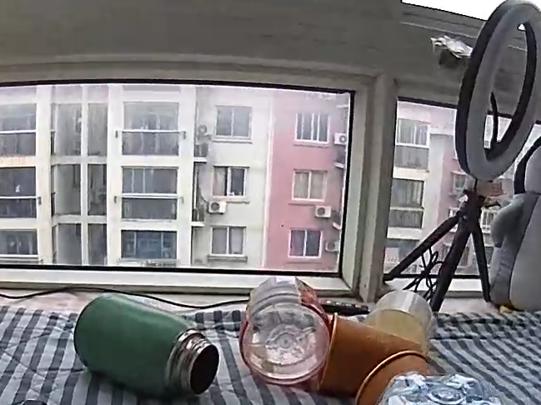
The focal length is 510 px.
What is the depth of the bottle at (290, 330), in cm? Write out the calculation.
Physical span ~ 8.1 cm
Opposite edges: (240, 330), (328, 330)
Span in pixels = 328 - 240 = 88 px
Distance = focal length * physical span / span in pixels = 510 * 8.1 / 88 = 46.9 cm
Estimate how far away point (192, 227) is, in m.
0.791
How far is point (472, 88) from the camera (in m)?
0.505
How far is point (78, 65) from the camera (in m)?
0.673
